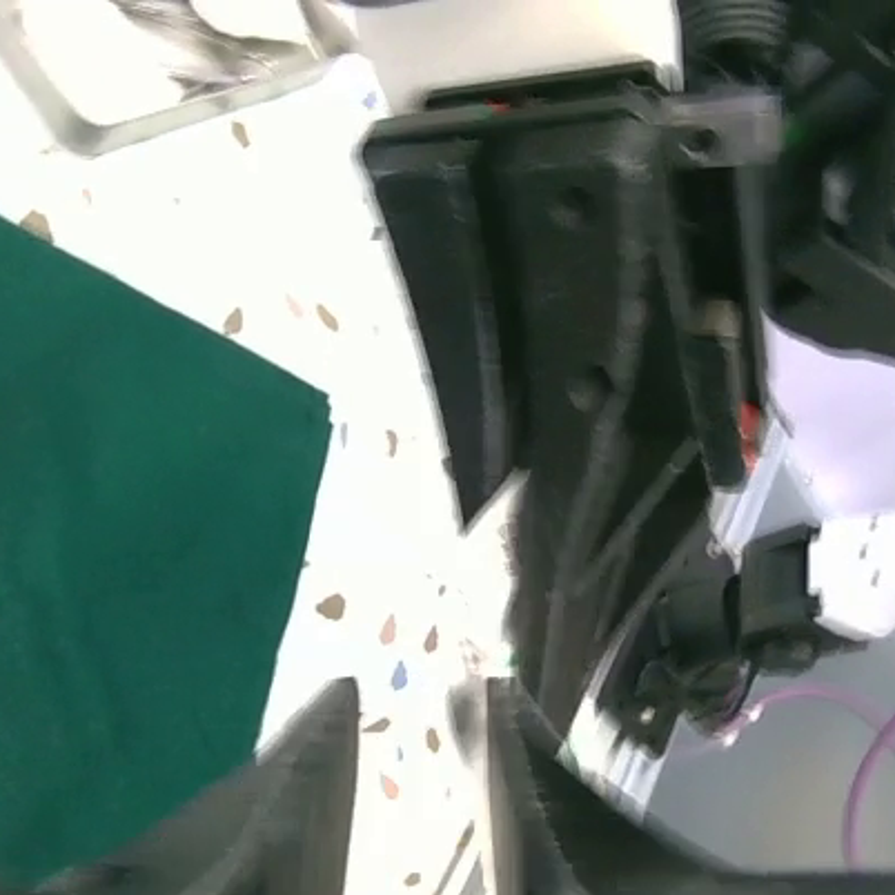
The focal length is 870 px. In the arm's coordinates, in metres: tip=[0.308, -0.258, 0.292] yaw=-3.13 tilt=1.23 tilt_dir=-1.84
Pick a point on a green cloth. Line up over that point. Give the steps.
Green cloth: pixel (27, 490)
Spot straight below the gripper: (24, 747)
Offset right in the image ≈ -0.014 m
Offset up in the image ≈ 0.109 m
Image right, in the arm's axes = (cos(yaw), sin(yaw)) = (cos(-3.13), sin(-3.13)) = (-1.000, -0.012)
Image up, in the arm's axes = (-sin(yaw), cos(yaw)) = (0.012, -1.000)
Move = offset right × image right + offset up × image up = -0.014 × (-1.000, -0.012) + 0.109 × (0.012, -1.000) = (0.015, -0.109) m
Goal = tip + move = (0.308, -0.258) + (0.015, -0.109) = (0.323, -0.367) m
Length of the move = √(0.015² + (-0.109)²) = 0.110 m
Lined up before the move (within 0.02 m)? 0.110 ≥ 0.02, so no
